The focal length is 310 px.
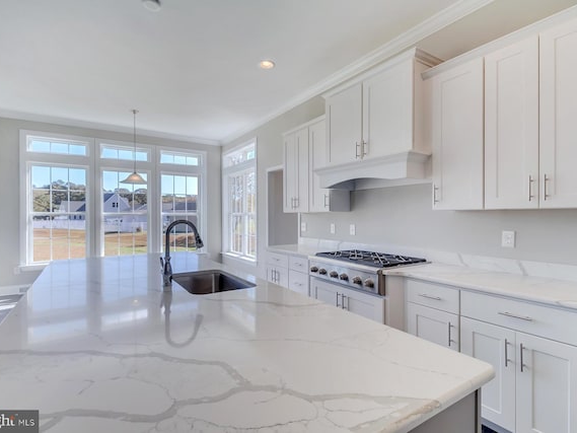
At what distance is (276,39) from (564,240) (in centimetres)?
270

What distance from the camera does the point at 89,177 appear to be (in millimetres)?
5574

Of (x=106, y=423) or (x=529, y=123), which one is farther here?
(x=529, y=123)

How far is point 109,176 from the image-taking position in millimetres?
5758

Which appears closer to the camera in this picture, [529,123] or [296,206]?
[529,123]

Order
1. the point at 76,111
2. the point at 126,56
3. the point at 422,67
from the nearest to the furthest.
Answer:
the point at 422,67
the point at 126,56
the point at 76,111

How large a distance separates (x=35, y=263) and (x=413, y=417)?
6.43 m

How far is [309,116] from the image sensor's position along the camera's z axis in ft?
13.5

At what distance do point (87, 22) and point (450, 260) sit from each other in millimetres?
3554

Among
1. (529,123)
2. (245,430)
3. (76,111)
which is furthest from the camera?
(76,111)

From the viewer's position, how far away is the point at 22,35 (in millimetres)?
2829

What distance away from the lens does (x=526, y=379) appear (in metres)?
1.61

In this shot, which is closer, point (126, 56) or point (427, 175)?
point (427, 175)

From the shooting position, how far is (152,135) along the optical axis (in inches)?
240

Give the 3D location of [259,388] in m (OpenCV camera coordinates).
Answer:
(-0.07, 0.39, 0.71)

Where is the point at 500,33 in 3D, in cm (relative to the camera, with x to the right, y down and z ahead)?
(151, -130, 221)

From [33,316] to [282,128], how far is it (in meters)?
3.98

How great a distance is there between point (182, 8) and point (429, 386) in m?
2.87

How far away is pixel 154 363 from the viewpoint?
830 mm

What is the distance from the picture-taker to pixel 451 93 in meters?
2.22

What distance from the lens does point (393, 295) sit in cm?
224

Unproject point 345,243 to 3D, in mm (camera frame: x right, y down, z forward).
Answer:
(654, 313, 3586)

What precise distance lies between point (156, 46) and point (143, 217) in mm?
3813
